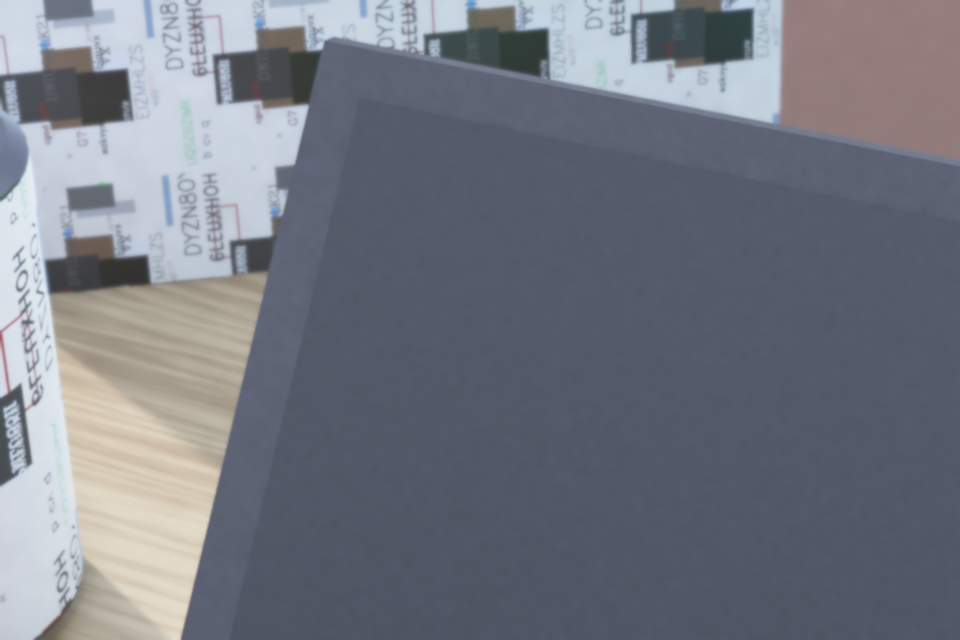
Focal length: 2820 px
Q1. Relative to the camera, is the surface at (830,16) farther off than the surface at (943,572)? Answer yes or no.
A1. Yes.

Q2. Tell which is farther away: the surface at (199,536) or the surface at (885,17).
A2. The surface at (885,17) is more distant.

Q3. So how far away from us is the surface at (385,637) in this picture?
A3. Around 44.0 centimeters.

Q4. Is the surface at (276,330) less than 20 centimeters out from the lens? Answer yes or no.
A4. No.

Q5. Range to the surface at (718,200)?
A5. It's roughly 42.5 centimeters from the lens.

